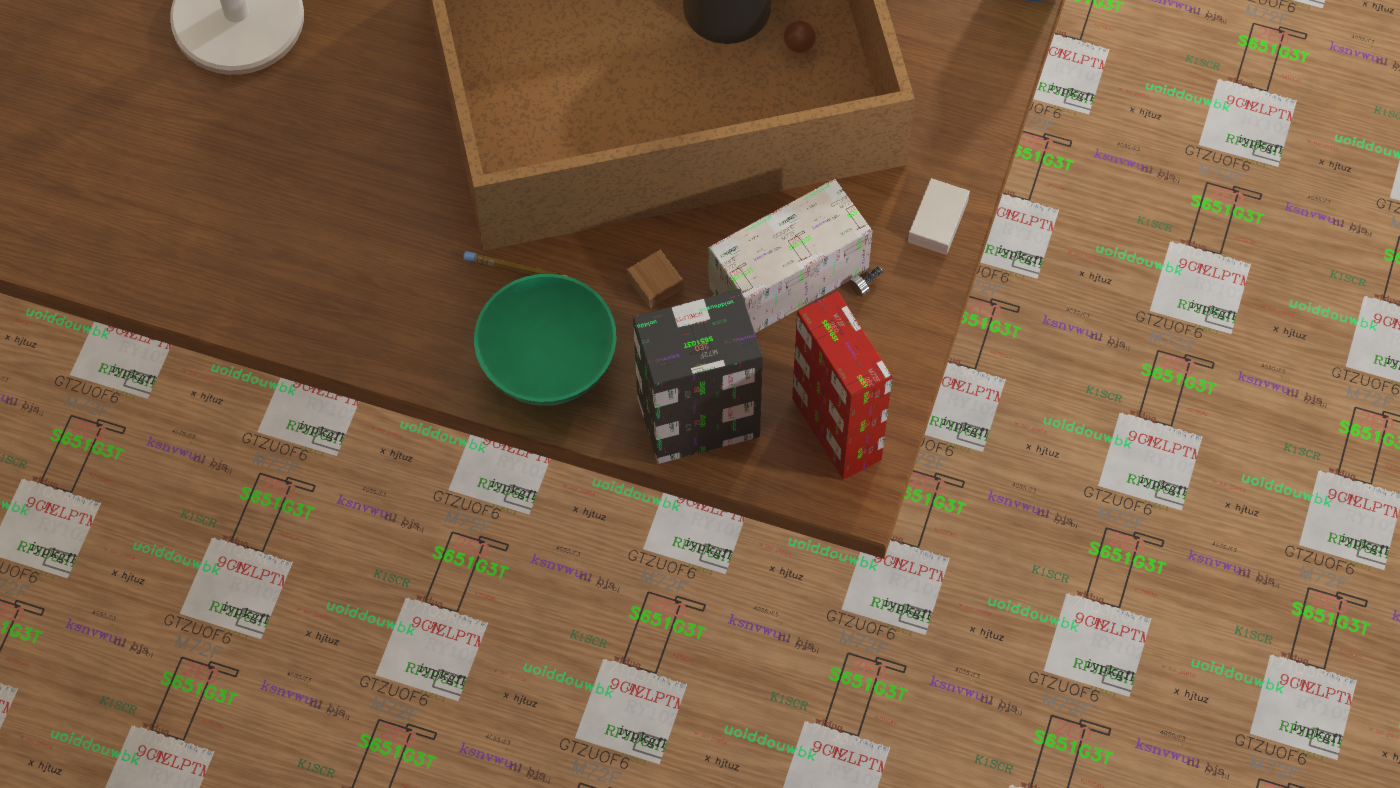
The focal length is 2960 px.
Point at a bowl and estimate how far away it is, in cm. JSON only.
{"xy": [545, 339], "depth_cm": 266.6}
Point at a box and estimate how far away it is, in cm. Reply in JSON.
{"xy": [840, 385], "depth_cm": 246.6}
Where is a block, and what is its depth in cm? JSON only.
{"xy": [655, 279], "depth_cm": 267.3}
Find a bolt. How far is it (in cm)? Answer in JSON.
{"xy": [863, 282], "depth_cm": 267.2}
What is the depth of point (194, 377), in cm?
355.8
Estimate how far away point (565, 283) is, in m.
2.65
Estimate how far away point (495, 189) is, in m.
2.61
